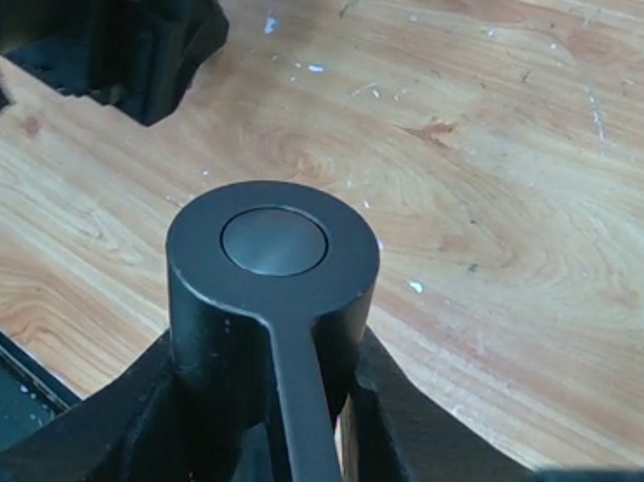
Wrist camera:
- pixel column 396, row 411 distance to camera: 10 cm
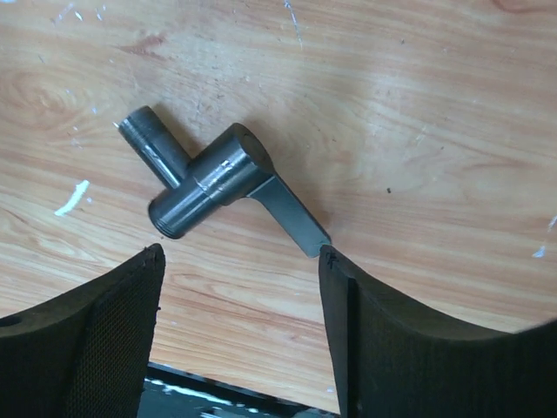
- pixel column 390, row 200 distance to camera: 20 cm
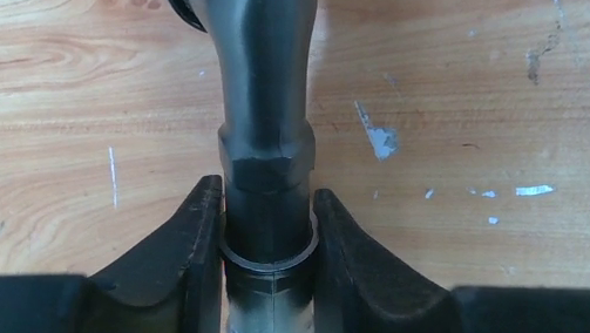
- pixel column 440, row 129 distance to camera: 14 cm
